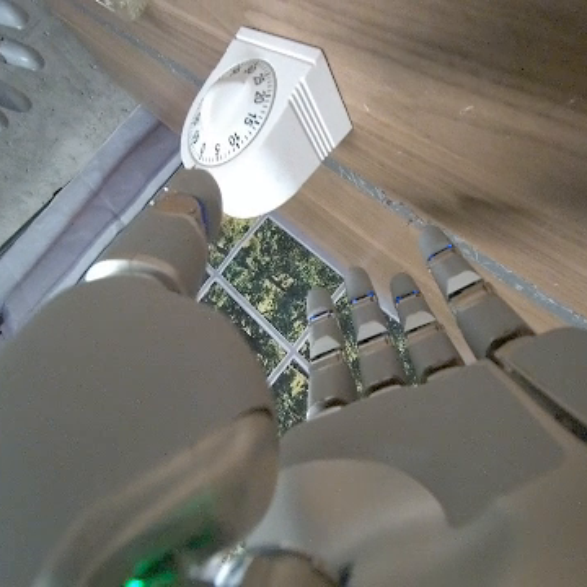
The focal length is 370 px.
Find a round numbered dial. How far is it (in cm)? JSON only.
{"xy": [232, 111], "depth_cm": 19.3}
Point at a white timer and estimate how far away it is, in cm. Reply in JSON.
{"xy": [268, 121], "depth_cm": 18.4}
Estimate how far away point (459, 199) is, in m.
0.198
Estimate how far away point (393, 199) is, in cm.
25.6
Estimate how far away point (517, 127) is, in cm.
13.5
